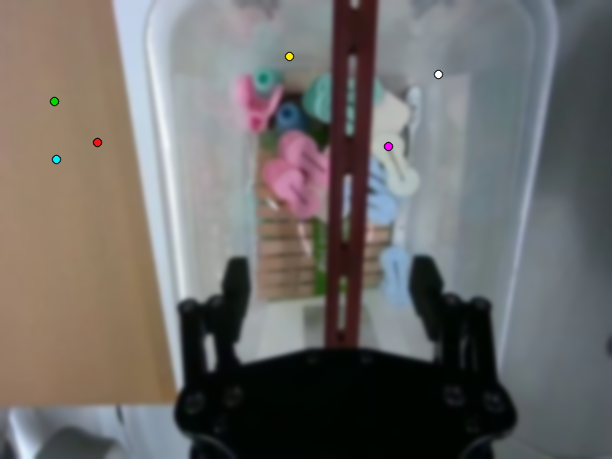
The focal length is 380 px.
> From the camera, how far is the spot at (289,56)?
Roughly 298 mm
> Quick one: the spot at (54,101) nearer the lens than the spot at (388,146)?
No
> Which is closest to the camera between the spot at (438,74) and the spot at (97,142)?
The spot at (438,74)
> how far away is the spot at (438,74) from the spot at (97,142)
Roughly 334 mm
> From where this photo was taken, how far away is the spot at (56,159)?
Roughly 388 mm
